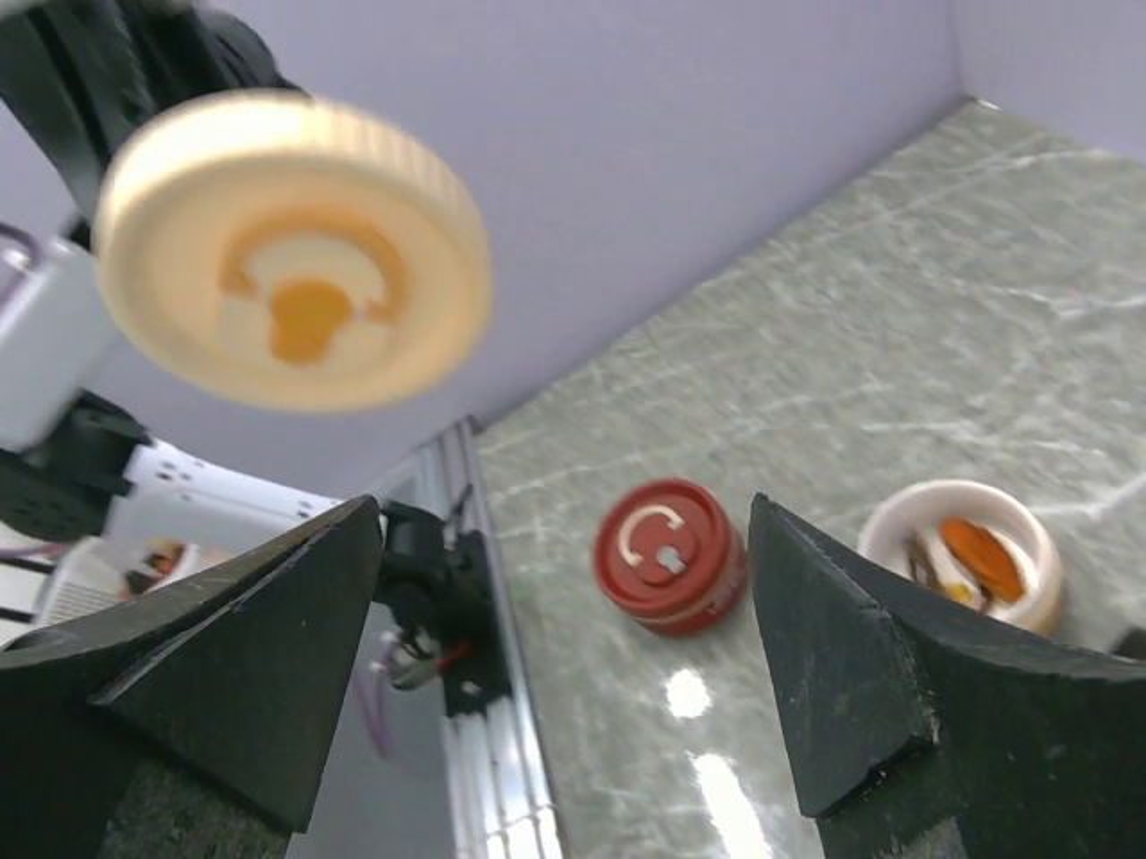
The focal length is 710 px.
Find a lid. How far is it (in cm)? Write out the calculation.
Position in the image: (667, 535)
Edge pixels: (612, 599), (713, 498)
Span in pixels = √((713 − 612)² + (599 − 498)²) = 143 px
Actual span ≈ 11.3 cm
Distance = focal length × actual span / span in pixels = 710 × 11.3 / 143 = 56.1 cm
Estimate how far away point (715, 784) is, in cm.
48.8
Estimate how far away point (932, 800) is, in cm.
6.9
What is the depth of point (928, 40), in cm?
77.2
